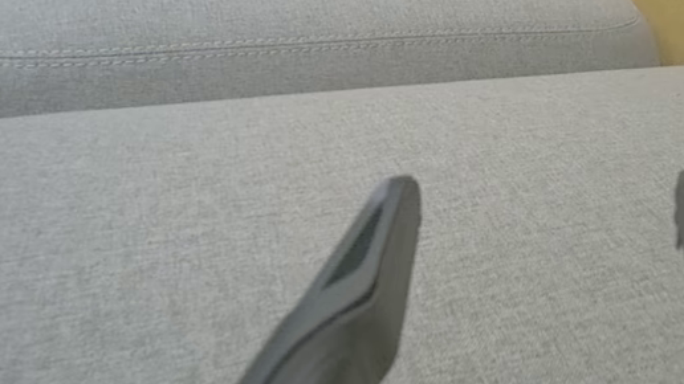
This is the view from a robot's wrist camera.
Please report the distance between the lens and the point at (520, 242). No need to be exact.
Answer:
8 inches
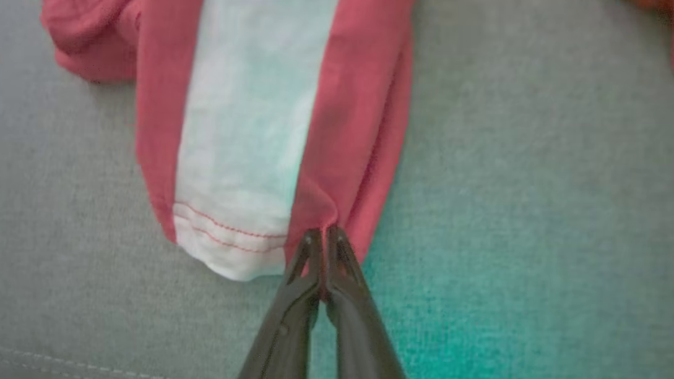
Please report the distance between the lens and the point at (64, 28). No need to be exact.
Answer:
5 inches
